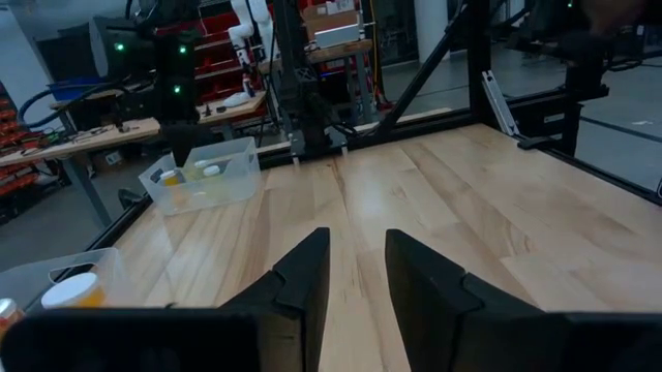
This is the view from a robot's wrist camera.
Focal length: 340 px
The round white cap seen at x=69, y=290, left of the hand or right of it?
=> left
What's the camera's distance to the round white cap seen at x=69, y=290?
=> roughly 30.8 centimetres
Looking through the gripper camera, what's the vertical distance between the gripper's aim line and the round white cap seen at x=69, y=290?
=> down 13.9 centimetres
